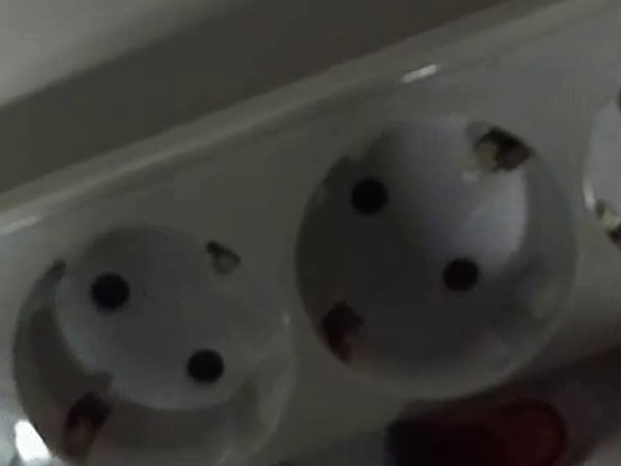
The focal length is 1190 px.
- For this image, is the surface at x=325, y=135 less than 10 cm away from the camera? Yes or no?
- no
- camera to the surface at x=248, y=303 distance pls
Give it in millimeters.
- About 173 mm from the camera.
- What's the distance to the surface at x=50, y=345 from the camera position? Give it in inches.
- 6.8 in from the camera.
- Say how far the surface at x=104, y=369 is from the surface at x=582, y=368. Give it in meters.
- My estimate is 0.071 m.
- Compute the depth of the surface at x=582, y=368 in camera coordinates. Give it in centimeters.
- About 17.3 cm.
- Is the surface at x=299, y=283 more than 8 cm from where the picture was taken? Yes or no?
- yes
